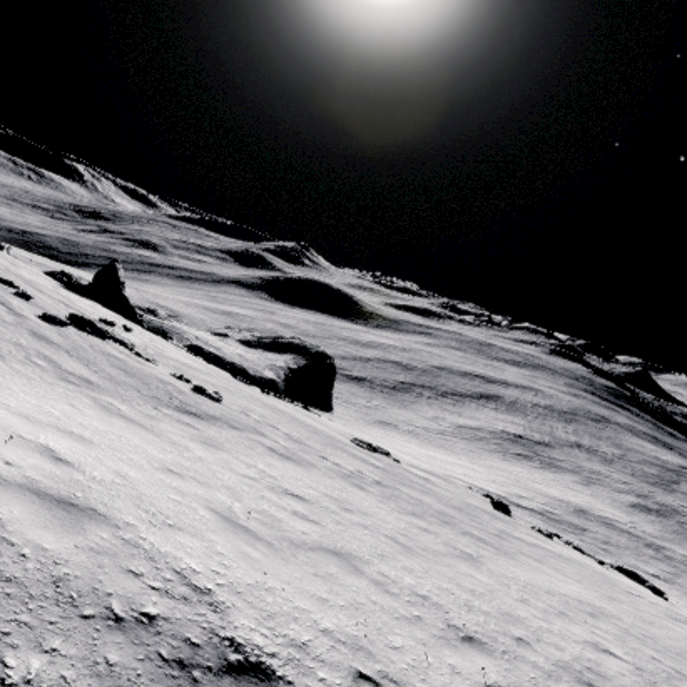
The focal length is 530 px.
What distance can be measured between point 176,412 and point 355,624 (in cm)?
766

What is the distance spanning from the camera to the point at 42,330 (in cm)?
1344

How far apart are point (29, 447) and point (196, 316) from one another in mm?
76464

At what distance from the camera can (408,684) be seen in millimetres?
5206

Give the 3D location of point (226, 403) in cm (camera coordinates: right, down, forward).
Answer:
(-348, 191, 1619)

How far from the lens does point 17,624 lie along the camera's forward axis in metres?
3.27

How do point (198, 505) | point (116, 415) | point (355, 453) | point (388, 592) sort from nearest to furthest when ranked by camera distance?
point (198, 505), point (388, 592), point (116, 415), point (355, 453)

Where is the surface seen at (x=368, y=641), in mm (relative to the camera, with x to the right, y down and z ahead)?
(287, 3389, 5721)

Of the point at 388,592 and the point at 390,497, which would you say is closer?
the point at 388,592

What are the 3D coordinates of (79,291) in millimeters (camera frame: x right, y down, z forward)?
(-12980, -2340, 27658)

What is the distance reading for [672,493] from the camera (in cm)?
5250

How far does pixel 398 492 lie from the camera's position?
14746 mm

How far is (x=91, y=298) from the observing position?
27.6 metres

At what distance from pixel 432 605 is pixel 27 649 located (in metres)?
5.83

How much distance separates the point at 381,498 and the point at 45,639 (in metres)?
10.4

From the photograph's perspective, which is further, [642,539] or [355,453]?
[642,539]

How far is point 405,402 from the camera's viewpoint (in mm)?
66651

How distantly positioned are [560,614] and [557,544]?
10.7 m

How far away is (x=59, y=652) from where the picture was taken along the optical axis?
3.24 m

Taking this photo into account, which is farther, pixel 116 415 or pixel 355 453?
pixel 355 453

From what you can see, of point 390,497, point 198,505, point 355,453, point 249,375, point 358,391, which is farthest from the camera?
point 358,391

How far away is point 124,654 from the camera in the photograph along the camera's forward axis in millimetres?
3481

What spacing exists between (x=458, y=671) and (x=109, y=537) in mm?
4339
